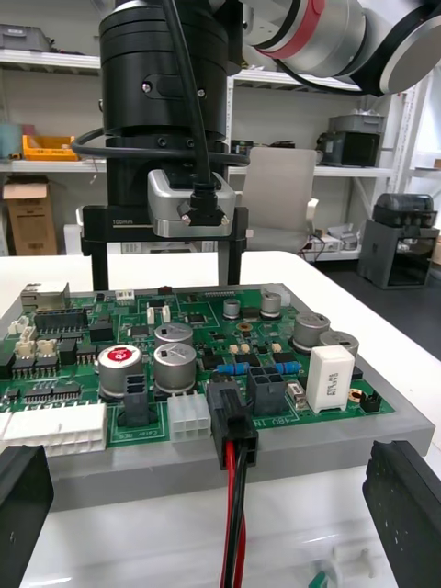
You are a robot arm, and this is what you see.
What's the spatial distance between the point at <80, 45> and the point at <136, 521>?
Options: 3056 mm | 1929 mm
3056 mm
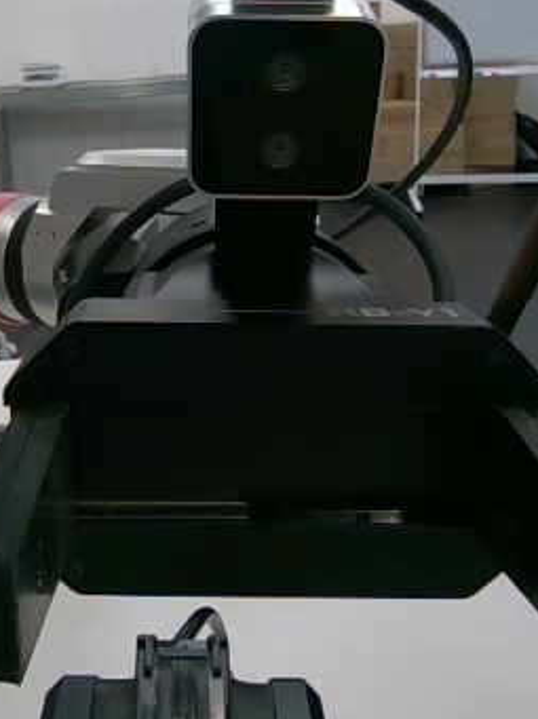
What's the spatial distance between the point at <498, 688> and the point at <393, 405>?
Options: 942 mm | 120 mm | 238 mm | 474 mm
474 mm
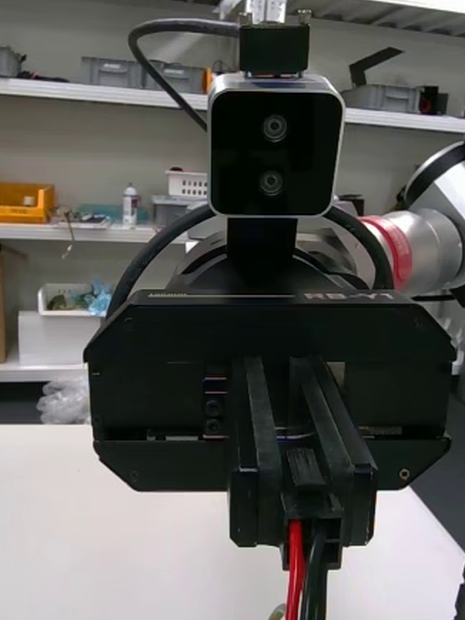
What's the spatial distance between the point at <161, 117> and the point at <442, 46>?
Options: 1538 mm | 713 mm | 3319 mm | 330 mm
1538 mm
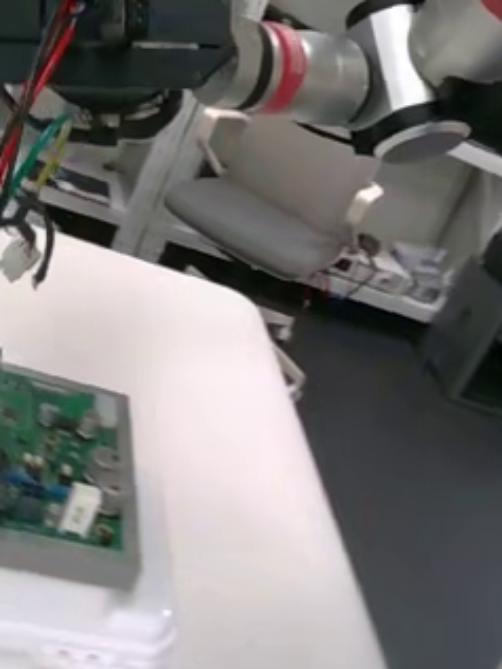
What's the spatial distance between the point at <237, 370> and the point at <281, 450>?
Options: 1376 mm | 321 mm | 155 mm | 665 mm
155 mm
